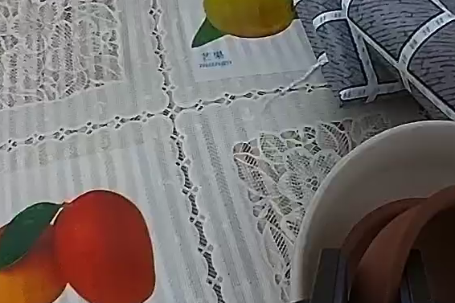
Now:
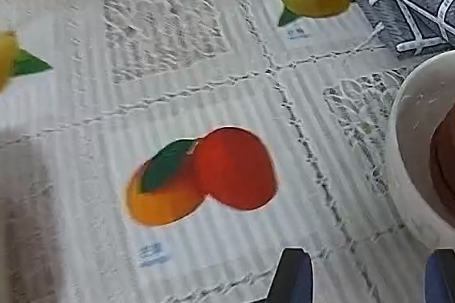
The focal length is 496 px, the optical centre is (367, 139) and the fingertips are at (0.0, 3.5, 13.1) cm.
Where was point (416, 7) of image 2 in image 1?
[373, 43]
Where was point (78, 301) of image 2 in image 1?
out of view
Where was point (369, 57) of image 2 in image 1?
[303, 101]
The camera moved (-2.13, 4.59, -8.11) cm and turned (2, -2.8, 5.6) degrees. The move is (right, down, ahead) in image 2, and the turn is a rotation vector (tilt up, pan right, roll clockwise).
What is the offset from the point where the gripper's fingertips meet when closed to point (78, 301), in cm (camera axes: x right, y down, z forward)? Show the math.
Same point in image 1: out of view, so can't triangulate
Estimated depth: about 20.4 cm
Right of the camera: about -14.2 cm
Down from the camera: about 7.9 cm
Offset = (right, down, depth) - fingertips = (-14.2, 7.9, 20.4) - (0.0, 3.5, 13.1) = (-14.2, 4.4, 7.3) cm
If I closed now, would that point be between the fingertips? no
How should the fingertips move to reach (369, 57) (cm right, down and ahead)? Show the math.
Same point in image 1: (303, 101)
Lens distortion: small
Corrected for the turn = (303, 101) rotated by (-2, 2.8, -5.6) degrees = (325, 124)
Parallax in y = 124 - 57 = 67 px
Pixels from centre = 124 - 139 = -15 px
Depth = (focal length * move down - pixels from centre * move ahead) / parallax = (496 * 4.59 - (-15) * (-8.11)) / 67 = (2276.64 - 121.65) / 67 = 2154.99 / 67 = 32.2 cm
Right of the camera = (x - centre x) * depth / focal length = (369 - 367) * 32.2 / 496 = 0.1 cm
Down from the camera = (y - centre y) * depth / focal length = (57 - 139) * 32.2 / 496 = -5.3 cm
Offset = (right, down, depth) - fingertips = (0.1, -5.3, 32.2) - (0.0, 3.5, 13.1) = (0.1, -8.8, 19.1) cm
If I closed now, would that point be between the fingertips? no
